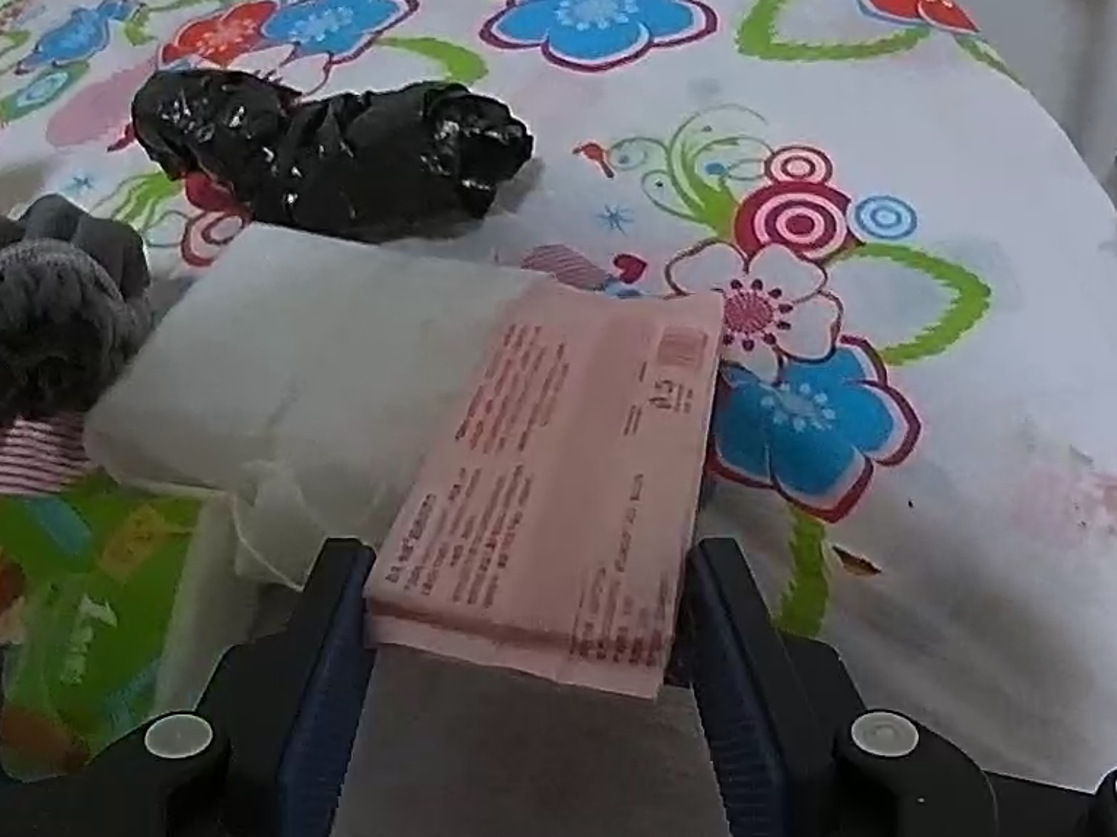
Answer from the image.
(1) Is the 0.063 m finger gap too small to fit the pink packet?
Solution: no
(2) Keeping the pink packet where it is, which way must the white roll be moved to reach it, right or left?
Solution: right
